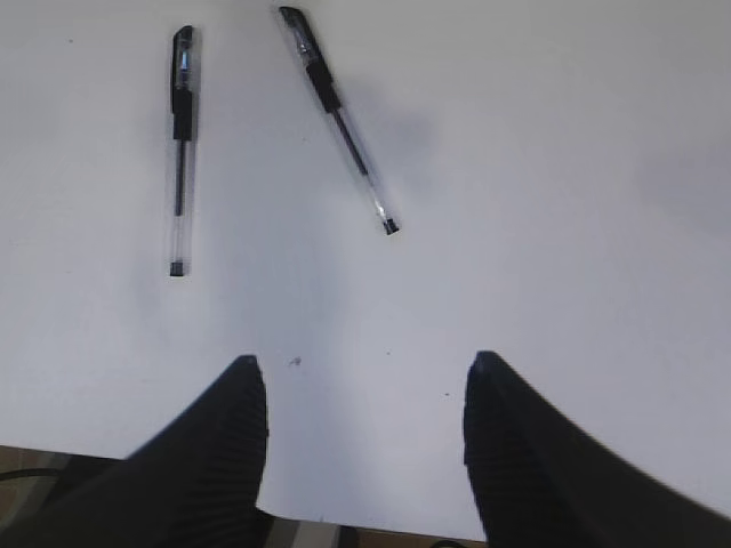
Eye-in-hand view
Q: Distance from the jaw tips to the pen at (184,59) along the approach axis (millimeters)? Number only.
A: 259
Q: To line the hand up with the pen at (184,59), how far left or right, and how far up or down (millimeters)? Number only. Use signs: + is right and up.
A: -102, +38
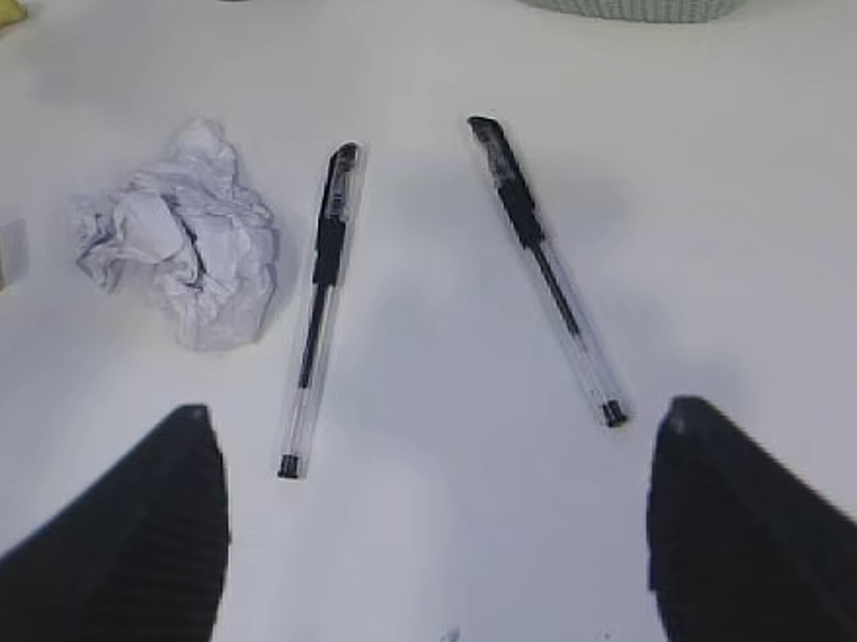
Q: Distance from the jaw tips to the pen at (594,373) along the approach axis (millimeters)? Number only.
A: 225
